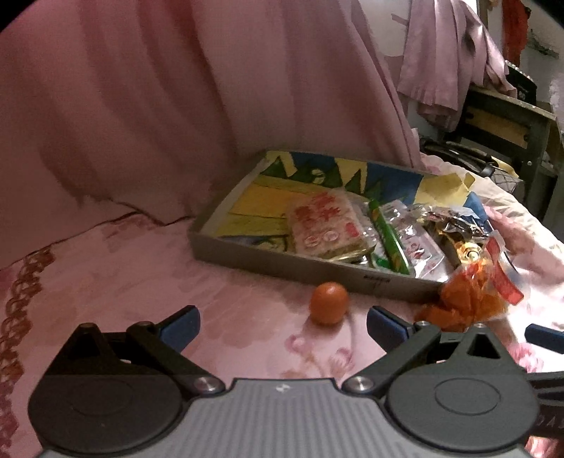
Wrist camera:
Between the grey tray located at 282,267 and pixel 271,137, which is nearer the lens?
grey tray located at 282,267
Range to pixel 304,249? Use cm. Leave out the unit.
24.7
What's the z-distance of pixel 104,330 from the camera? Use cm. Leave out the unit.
16.4
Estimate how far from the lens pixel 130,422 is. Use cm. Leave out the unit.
4.0
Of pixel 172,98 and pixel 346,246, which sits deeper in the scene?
pixel 172,98
